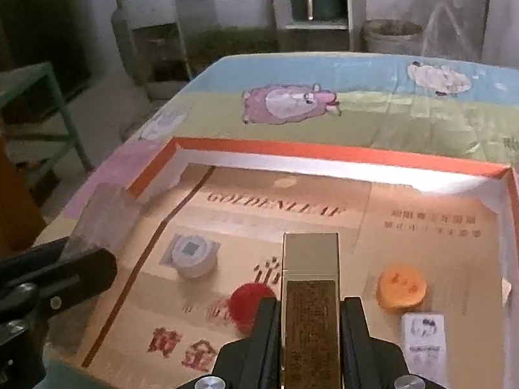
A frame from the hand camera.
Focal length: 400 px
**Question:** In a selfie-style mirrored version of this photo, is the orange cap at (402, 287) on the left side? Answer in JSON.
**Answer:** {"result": "yes"}

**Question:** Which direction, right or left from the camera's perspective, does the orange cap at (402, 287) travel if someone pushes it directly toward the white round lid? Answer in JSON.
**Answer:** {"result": "left"}

